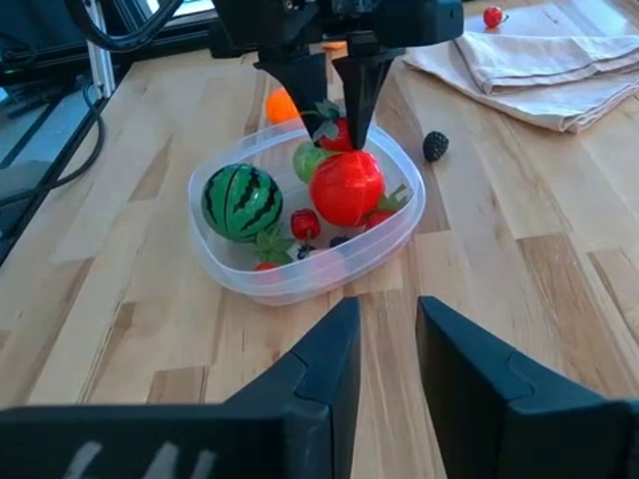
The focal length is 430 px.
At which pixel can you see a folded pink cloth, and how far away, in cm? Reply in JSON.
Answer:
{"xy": [558, 60], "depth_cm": 44.8}

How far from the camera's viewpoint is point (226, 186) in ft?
1.019

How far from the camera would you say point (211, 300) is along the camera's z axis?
325 millimetres

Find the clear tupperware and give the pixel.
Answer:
(228, 272)

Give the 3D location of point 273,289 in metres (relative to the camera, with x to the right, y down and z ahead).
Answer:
(-0.029, 0.032, 0.279)

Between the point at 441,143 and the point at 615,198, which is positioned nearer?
the point at 615,198

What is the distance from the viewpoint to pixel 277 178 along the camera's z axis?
37.6cm

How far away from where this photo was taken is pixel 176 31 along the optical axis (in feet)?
2.239

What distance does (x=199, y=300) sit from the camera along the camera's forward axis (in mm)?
328

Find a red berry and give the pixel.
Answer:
(493,17)

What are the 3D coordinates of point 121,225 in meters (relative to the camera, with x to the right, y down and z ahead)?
(-0.180, -0.013, 0.409)

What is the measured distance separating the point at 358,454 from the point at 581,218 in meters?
0.230

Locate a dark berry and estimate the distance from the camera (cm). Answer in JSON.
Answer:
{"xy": [433, 144], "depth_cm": 37.7}

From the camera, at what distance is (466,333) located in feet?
0.263

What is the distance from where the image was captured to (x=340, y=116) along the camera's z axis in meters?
0.304

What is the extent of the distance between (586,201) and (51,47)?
2.695 feet

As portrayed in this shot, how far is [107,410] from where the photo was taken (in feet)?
0.122

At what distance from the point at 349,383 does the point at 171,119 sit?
20.56 inches

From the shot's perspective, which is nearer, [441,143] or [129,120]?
[441,143]

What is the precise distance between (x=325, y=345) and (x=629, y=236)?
0.303m

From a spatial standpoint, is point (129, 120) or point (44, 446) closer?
point (44, 446)
